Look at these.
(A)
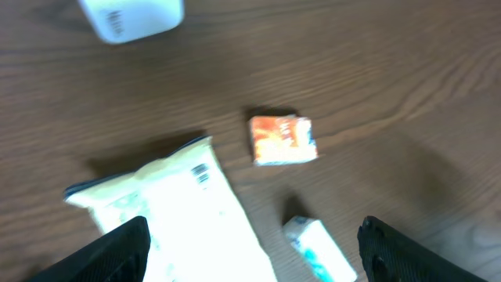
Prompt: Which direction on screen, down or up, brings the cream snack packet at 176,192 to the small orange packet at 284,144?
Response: Up

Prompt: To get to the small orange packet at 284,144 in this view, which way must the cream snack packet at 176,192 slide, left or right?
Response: Right

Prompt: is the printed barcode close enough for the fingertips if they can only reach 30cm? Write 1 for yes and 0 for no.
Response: 1

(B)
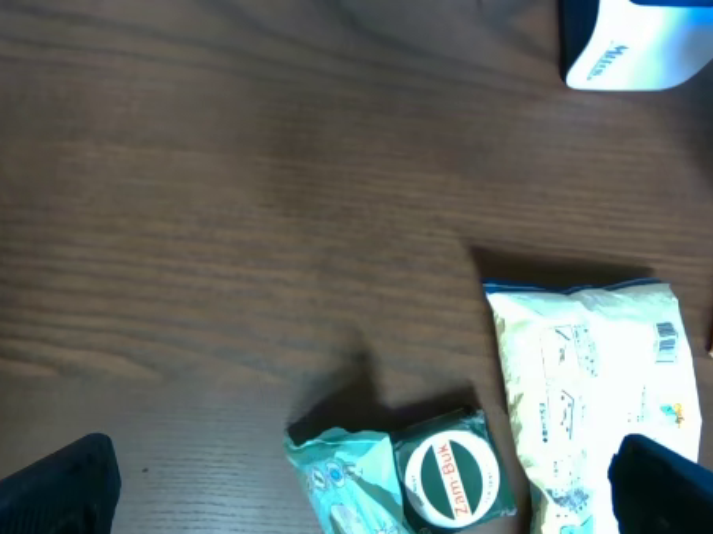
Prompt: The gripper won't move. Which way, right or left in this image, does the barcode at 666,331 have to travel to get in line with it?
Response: Left

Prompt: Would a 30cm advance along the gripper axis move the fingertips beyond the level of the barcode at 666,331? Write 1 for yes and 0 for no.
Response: 1

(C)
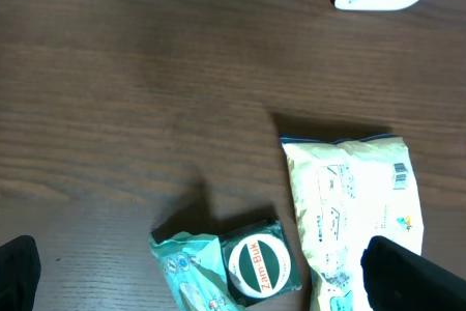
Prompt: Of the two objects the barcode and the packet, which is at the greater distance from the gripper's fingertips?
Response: The barcode

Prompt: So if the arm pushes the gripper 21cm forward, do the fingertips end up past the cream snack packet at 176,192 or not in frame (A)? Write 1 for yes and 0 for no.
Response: 1

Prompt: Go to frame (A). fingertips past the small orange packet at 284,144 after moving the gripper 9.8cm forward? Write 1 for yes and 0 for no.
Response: 0

